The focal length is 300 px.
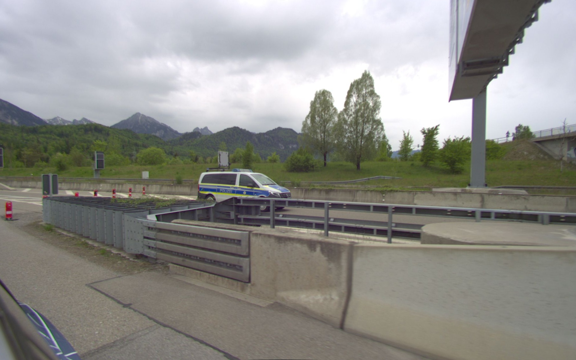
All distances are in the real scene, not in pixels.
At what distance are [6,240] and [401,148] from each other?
57.3 metres

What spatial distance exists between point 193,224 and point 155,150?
79586 millimetres

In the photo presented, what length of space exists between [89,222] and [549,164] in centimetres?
5738

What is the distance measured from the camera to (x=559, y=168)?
42.5 meters

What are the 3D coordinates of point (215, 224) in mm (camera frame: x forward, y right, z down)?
(7852, -1779, 1156)

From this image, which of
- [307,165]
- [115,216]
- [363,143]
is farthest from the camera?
[307,165]

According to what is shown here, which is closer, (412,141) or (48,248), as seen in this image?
(48,248)

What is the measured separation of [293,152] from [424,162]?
20704mm

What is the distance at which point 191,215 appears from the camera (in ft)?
23.7

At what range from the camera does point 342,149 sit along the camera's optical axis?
4462cm

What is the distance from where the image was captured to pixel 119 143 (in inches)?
3135

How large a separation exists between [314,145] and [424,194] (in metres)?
34.4

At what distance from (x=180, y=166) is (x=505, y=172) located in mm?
63964

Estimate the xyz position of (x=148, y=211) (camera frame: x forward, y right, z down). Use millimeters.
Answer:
(6493, -2931, 683)

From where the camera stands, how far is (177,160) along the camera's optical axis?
2892 inches

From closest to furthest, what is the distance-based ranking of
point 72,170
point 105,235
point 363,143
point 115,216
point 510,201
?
point 115,216, point 105,235, point 510,201, point 363,143, point 72,170

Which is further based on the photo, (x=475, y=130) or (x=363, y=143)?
(x=363, y=143)

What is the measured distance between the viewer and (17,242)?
7.69 m

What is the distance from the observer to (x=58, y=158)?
73297mm

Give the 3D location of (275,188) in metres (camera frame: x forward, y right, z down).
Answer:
(14.39, -0.39, 0.43)

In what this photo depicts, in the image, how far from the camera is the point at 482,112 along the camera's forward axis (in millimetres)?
16777

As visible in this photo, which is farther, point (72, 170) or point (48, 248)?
point (72, 170)

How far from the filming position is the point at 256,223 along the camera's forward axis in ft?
24.1
